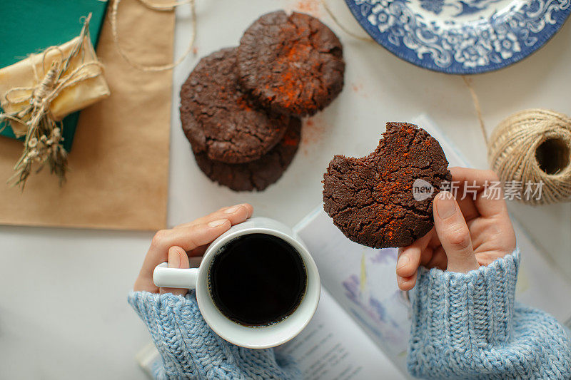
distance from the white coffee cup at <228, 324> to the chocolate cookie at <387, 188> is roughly 13.9 centimetres
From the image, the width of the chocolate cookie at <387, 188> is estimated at 8.6 centimetres.
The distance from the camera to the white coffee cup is 35.0 centimetres.
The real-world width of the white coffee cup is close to 8.4 centimetres.
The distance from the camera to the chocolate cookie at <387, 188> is 34.3 centimetres.
